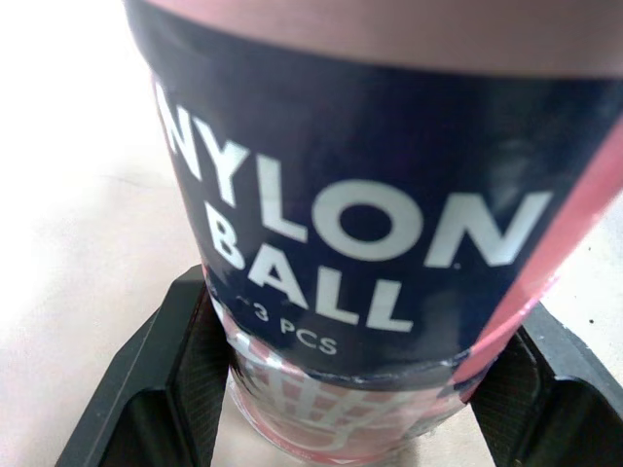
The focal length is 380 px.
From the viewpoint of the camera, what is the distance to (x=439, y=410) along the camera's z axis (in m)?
0.066

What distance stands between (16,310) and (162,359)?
78 millimetres

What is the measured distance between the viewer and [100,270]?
0.119 m

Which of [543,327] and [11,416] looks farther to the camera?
[11,416]

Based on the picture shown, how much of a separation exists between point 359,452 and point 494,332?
40 mm

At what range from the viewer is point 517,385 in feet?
0.210

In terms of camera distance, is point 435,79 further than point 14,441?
No

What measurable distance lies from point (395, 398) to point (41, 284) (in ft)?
0.362

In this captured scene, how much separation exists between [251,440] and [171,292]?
4.1 centimetres

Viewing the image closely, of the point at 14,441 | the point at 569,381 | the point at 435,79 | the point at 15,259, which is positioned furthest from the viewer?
the point at 15,259

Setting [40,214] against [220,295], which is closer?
[220,295]

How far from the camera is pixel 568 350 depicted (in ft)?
0.200

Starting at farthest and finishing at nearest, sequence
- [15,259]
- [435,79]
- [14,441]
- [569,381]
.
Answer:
[15,259]
[14,441]
[569,381]
[435,79]

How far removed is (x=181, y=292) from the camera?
7.0cm

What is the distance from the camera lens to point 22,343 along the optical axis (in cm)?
10.1

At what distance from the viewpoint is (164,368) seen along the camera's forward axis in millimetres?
59

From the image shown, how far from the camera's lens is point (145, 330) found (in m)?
0.065

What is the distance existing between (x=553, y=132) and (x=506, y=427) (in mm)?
54

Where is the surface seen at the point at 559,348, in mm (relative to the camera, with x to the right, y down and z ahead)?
(40, 19, 61)

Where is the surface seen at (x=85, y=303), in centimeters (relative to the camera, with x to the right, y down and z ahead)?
(-6.7, 2.1, 11.1)

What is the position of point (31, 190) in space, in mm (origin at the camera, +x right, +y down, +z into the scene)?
(-108, -16, 144)

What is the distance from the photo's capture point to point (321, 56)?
35mm
